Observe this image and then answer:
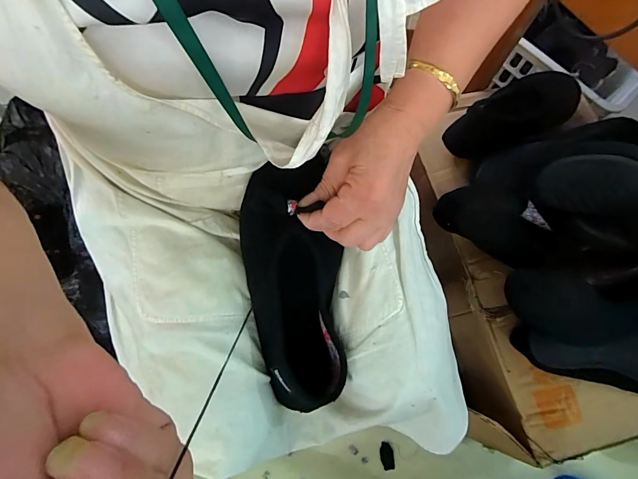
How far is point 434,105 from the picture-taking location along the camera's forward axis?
0.955ft

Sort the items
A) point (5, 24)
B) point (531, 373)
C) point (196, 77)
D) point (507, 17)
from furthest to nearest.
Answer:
1. point (531, 373)
2. point (507, 17)
3. point (196, 77)
4. point (5, 24)

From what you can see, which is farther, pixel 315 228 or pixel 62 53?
pixel 315 228

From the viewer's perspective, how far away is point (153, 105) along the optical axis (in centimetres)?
20.7

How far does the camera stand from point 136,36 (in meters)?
0.179

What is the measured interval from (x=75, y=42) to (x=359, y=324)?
0.288m

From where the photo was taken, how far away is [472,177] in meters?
0.540

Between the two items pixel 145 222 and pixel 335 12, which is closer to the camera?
pixel 335 12

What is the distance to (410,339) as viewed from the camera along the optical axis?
13.01 inches

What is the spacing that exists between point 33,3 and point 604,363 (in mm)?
593

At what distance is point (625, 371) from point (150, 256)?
571mm

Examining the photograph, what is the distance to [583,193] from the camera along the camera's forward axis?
1.319 ft

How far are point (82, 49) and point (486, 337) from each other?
54.9cm

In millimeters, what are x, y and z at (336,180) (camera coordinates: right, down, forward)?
(15, -50, 305)

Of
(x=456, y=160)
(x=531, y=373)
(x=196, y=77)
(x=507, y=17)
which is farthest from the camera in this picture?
(x=456, y=160)

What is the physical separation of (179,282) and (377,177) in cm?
20.4

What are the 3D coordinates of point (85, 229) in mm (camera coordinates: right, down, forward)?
(-236, -10, 361)

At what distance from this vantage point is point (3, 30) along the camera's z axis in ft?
0.491

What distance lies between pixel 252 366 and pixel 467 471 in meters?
0.593

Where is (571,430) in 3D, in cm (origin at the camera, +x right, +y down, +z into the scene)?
(32.7, 24.8, 46.5)

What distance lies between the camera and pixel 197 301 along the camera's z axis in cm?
33.5

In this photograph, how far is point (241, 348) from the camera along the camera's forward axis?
1.104 feet

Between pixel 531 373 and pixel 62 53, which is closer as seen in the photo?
pixel 62 53
